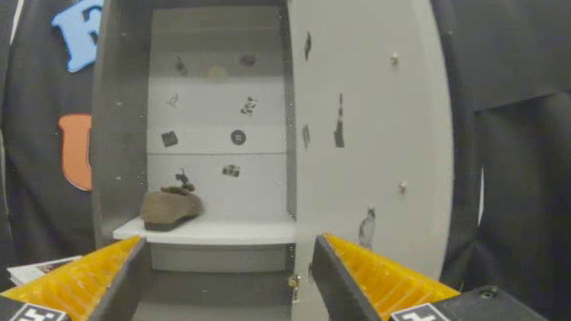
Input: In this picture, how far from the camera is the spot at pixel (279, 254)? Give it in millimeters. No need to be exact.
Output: approximately 826mm
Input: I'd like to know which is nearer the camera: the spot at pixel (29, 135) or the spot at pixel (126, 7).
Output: the spot at pixel (126, 7)
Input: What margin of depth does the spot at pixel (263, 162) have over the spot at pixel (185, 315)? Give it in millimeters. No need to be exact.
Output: approximately 211mm
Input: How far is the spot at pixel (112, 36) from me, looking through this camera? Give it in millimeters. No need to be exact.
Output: approximately 524mm
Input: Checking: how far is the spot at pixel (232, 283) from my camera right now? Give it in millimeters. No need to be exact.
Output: approximately 762mm
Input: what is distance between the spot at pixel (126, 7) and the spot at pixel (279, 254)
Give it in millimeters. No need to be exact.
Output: approximately 780mm
